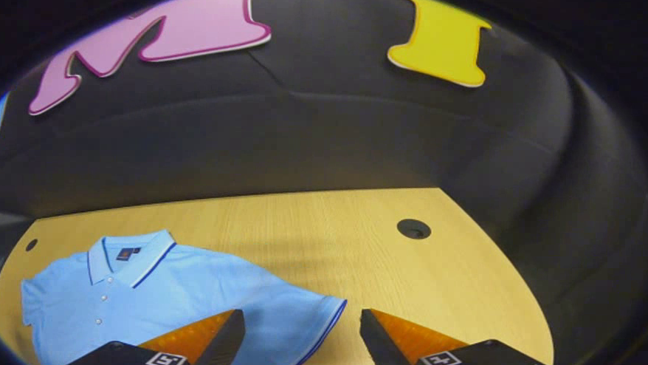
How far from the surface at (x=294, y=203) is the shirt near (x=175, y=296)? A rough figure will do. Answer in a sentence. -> The actual distance between the shirt near (x=175, y=296) and the surface at (x=294, y=203) is close to 10 in.
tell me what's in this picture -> a light blue polo shirt lies on a light wooden table in front of a black backdrop with pink and yellow letter shapes, with two orange and black gripper fingers at the bottom.
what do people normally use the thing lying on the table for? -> it's worn as clothing on the upper body.
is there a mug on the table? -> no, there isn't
